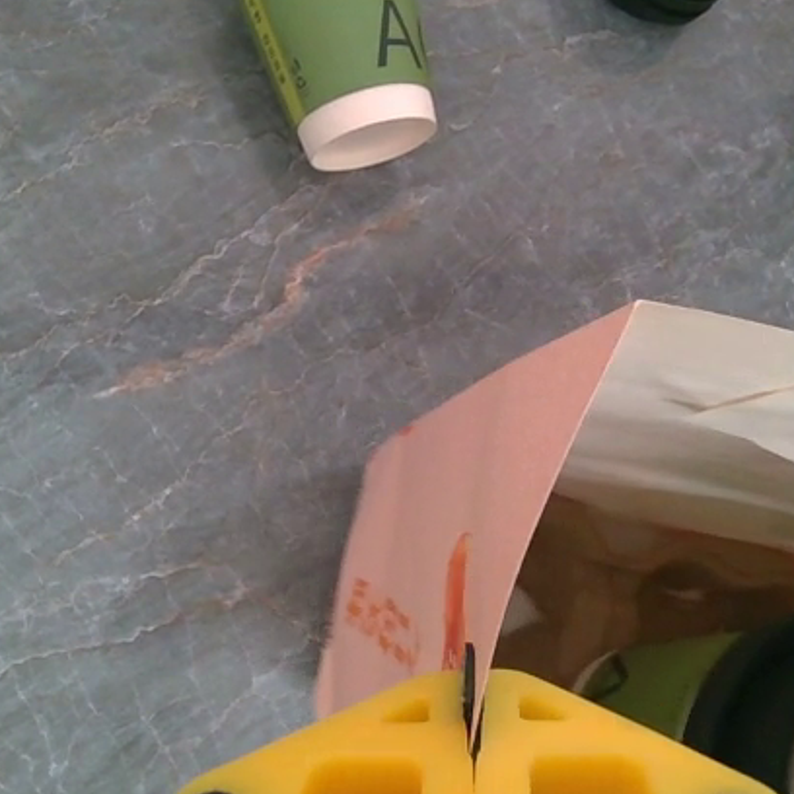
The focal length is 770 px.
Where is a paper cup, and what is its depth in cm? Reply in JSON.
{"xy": [337, 22], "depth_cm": 31.1}
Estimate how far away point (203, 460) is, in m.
0.333
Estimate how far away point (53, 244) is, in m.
0.324
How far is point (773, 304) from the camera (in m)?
0.456
